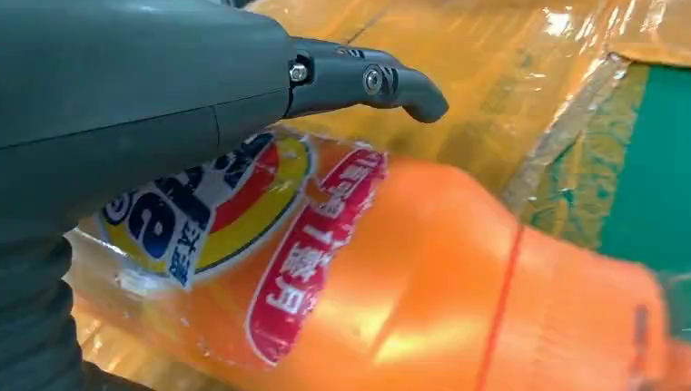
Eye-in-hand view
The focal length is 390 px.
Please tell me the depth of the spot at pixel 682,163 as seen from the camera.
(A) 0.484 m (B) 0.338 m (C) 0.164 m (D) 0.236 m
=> (C)
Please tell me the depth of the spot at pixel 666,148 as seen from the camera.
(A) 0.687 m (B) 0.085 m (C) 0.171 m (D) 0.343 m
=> (C)
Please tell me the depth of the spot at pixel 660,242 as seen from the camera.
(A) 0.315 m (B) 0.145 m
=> (B)
